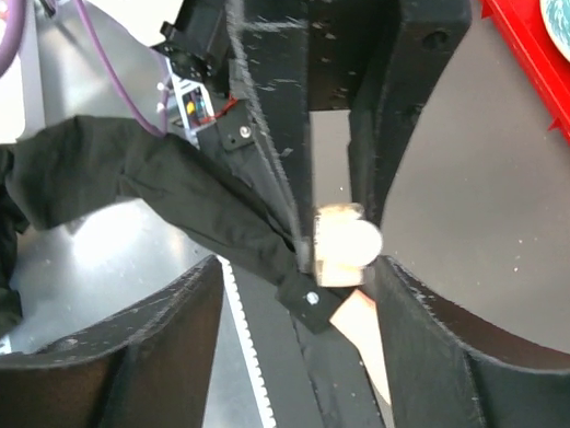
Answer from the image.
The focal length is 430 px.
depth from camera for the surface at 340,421 Roughly 44.7 centimetres.
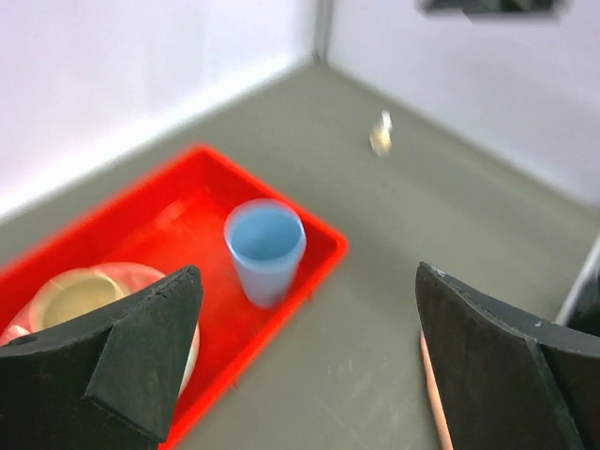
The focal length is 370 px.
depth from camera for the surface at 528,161 Roughly 71.4 centimetres.
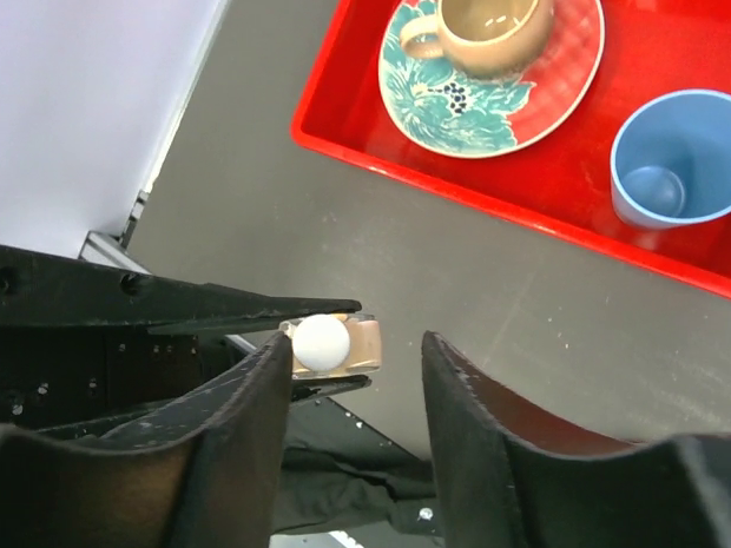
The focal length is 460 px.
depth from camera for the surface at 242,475 Roughly 8.0 centimetres.
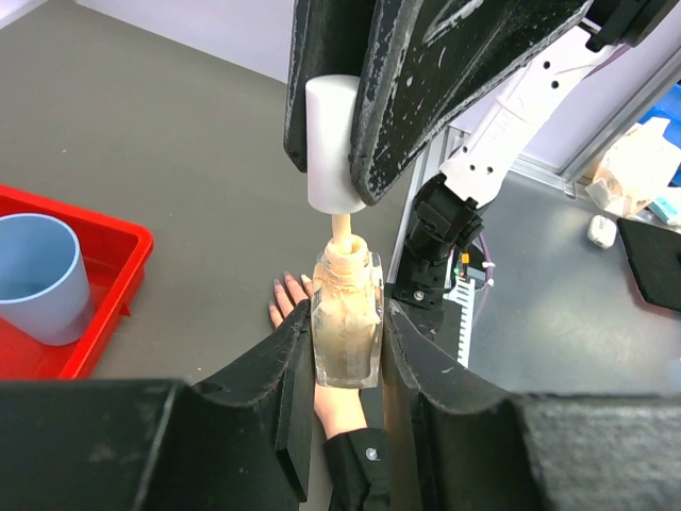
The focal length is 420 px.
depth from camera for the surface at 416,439 Roughly 6.3 centimetres.
